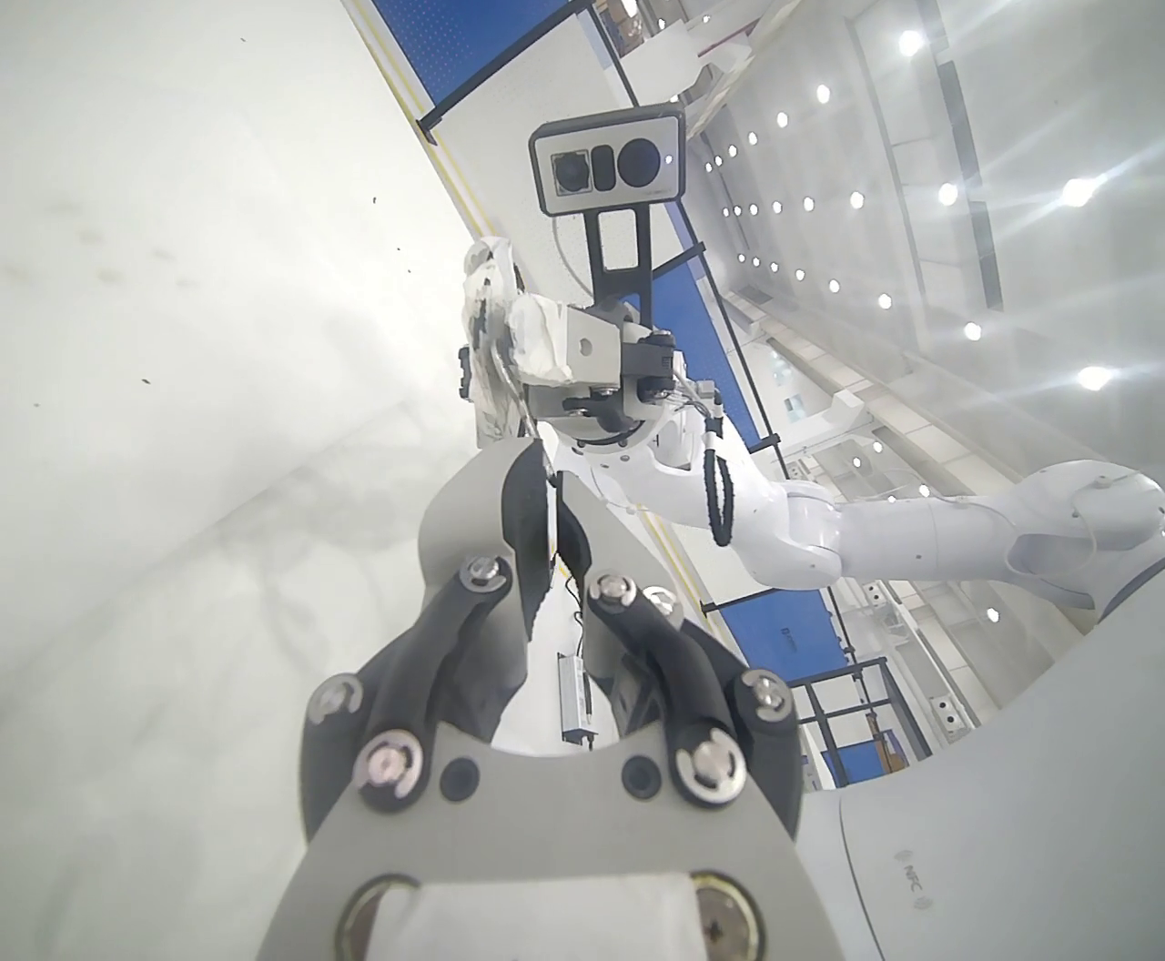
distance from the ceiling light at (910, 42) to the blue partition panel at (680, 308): 361.2 centimeters
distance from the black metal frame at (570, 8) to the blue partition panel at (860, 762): 580.9 centimeters
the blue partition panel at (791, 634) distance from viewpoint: 371.1 centimeters
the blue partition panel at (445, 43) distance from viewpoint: 213.3 centimeters
